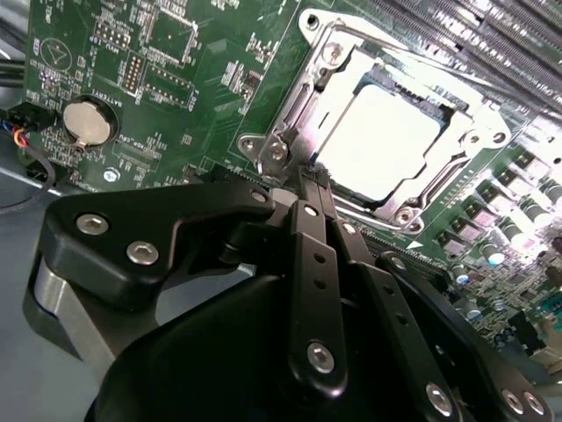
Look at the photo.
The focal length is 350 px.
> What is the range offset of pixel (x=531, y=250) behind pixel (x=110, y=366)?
Something like 12.1 centimetres.
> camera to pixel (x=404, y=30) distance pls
Roughly 12.6 centimetres from the viewpoint.
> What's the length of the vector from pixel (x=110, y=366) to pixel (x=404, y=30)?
Close to 13.7 centimetres.
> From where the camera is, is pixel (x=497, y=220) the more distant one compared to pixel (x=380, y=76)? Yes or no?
yes
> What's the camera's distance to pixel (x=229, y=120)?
The depth is 15.1 centimetres.
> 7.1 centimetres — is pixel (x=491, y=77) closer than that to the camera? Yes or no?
no
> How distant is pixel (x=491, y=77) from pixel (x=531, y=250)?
~10.3 centimetres
